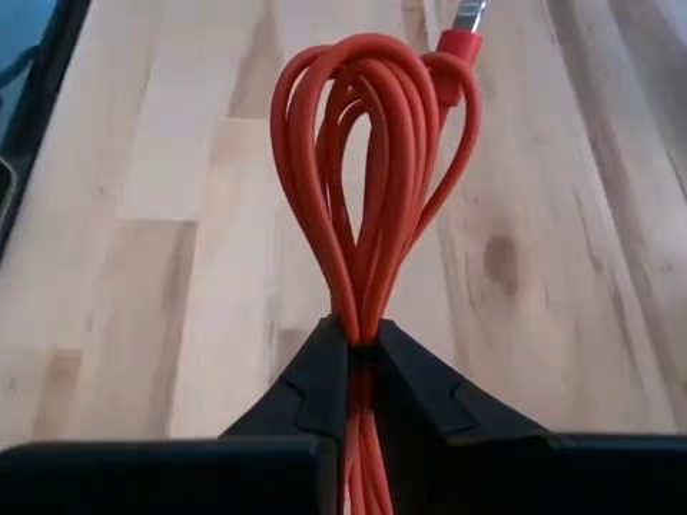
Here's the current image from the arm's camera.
| distance between the surface at 637,80 and the surface at 551,66 | 0.054m |
| the surface at 347,335 vs the surface at 551,66 closest | The surface at 347,335 |
| sensor-to-surface at 123,95 distance | 0.267m |
| deeper of the surface at 145,312 and the surface at 272,457 | The surface at 145,312 |
| nearest to cam (the surface at 637,80|the surface at 106,110) | The surface at 106,110 |
| dist the surface at 106,110 to the surface at 272,457 | 0.281m |
